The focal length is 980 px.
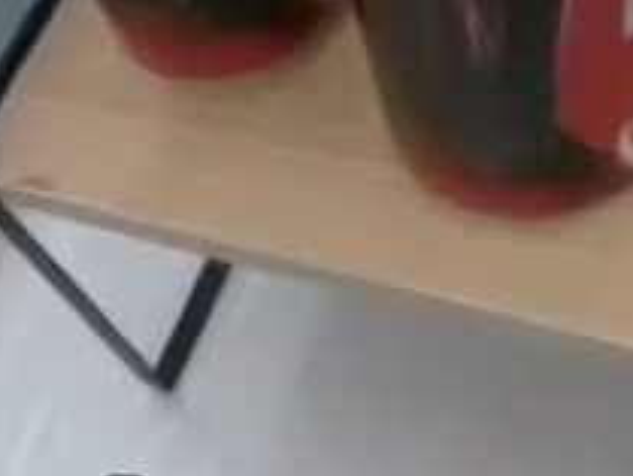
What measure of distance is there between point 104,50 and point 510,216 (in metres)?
0.13

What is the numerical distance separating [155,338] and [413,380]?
10.7 centimetres

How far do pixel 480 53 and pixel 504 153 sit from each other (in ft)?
0.09

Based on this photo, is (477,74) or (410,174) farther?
(410,174)

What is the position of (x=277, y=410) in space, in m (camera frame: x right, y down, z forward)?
(-0.015, 0.066, 0.366)

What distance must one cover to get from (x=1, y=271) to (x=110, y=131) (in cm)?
19.7

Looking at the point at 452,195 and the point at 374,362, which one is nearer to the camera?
the point at 452,195

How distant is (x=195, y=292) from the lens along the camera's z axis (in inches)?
15.80

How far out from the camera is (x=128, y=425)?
376 millimetres

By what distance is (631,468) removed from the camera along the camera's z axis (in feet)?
1.07

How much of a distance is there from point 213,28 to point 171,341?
0.19 meters

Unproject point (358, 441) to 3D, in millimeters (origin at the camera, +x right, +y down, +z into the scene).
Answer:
(15, 74, 353)

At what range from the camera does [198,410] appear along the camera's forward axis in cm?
37.4

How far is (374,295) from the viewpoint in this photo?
0.739 feet

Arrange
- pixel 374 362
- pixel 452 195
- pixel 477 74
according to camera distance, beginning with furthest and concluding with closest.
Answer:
1. pixel 374 362
2. pixel 452 195
3. pixel 477 74

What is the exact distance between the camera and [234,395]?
14.71 inches

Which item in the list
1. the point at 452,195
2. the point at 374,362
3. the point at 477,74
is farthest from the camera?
the point at 374,362

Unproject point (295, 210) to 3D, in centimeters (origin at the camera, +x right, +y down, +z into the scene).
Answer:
(-0.5, -0.6, 23.2)

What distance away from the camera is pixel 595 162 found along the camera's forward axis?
193 mm

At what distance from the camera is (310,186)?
9.22 inches

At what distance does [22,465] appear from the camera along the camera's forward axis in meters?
0.38

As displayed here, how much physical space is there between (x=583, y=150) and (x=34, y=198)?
0.14 meters
